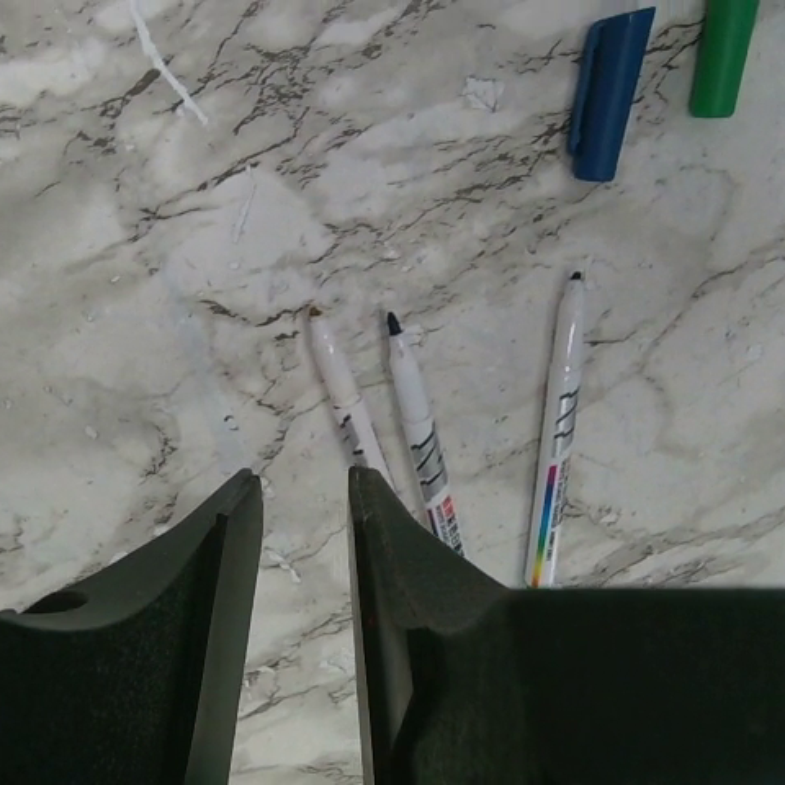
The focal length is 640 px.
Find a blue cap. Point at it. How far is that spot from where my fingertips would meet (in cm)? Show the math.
Where the fingertips would meet: pixel (303, 481), depth: about 14.9 cm
Blue cap: pixel (617, 40), depth: about 15.9 cm
Ahead = object depth - fingertip depth = 15.9 - 14.9 = 1.0 cm
Right of the fingertips: about 7.8 cm
Down from the fingertips: about -10.9 cm
Distance = sqrt(ahead^2 + right^2 + down^2) = sqrt(1.0^2 + 7.8^2 + (-10.9)^2) = 13.4 cm
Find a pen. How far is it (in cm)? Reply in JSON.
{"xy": [566, 360], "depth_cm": 20.1}
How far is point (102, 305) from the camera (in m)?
0.170
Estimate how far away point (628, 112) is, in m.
0.168
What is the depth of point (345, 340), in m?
0.190
